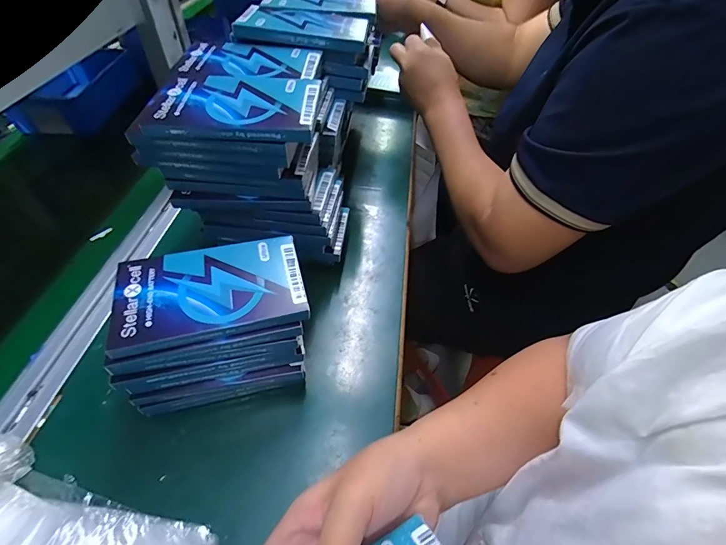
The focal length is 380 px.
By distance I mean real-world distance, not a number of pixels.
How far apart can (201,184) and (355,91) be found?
0.657 ft

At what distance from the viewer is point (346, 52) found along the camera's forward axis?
38.9cm

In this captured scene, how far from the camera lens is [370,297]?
410 mm

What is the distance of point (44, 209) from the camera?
664 millimetres

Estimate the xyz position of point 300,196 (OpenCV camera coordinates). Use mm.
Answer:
(-58, -71, 350)

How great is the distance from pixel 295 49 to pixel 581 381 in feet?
1.277

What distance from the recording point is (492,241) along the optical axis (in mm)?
441

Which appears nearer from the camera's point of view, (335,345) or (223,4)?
(335,345)

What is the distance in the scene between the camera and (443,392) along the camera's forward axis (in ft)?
3.180

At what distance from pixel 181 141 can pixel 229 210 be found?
83 mm

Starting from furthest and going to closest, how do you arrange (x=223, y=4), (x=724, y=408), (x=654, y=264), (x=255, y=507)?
(x=223, y=4) → (x=654, y=264) → (x=255, y=507) → (x=724, y=408)

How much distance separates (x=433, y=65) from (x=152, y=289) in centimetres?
42.9

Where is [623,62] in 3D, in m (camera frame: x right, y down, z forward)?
(0.214, -0.172, 0.309)

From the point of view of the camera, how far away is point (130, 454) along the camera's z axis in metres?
0.300

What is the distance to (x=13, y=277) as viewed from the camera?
2.097 feet

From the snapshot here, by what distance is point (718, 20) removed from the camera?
26.7cm

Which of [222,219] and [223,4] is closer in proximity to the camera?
[222,219]

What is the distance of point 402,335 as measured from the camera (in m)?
0.381

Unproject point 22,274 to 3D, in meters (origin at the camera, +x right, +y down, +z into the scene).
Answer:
(-0.587, 0.004, 0.649)

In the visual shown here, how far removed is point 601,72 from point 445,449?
1.095 ft

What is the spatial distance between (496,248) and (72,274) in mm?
491

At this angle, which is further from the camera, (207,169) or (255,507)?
(207,169)

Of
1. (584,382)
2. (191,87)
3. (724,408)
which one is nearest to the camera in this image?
(724,408)
